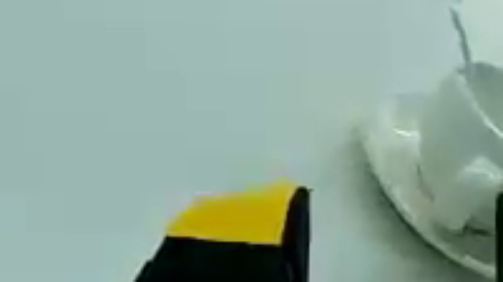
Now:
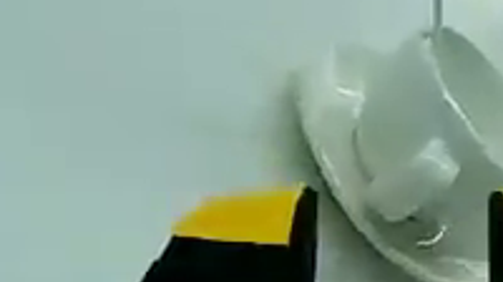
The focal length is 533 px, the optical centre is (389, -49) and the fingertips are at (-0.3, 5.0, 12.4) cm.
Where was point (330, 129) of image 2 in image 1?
[395, 166]
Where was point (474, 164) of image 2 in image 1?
out of view
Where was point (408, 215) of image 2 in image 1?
[464, 224]
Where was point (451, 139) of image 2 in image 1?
[494, 154]
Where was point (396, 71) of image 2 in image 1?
[439, 107]
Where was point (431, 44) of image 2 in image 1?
[466, 78]
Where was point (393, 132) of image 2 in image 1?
[445, 157]
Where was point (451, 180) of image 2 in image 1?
[497, 186]
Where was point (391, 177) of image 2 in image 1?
[446, 193]
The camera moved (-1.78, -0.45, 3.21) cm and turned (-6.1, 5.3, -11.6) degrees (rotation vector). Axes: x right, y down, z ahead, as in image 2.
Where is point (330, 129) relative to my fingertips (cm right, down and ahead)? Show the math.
Same point in image 1: (395, 166)
Lens distortion: too large to triangulate
Depth ≈ 21.9 cm
Right of the camera ≈ -2.5 cm
Down from the camera ≈ 7.6 cm
Offset = (right, down, depth) - fingertips = (-2.5, 7.6, 21.9) - (-0.3, 5.0, 12.4) = (-2.2, 2.6, 9.5) cm
Would closing now pinch that exact spot? no
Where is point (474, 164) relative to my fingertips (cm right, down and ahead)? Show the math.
Same point in image 1: out of view, so can't triangulate
Depth ≈ 19.7 cm
Right of the camera ≈ 3.4 cm
Down from the camera ≈ 8.4 cm
Offset = (right, down, depth) - fingertips = (3.4, 8.4, 19.7) - (-0.3, 5.0, 12.4) = (3.7, 3.4, 7.3) cm
Would closing now pinch that exact spot? no
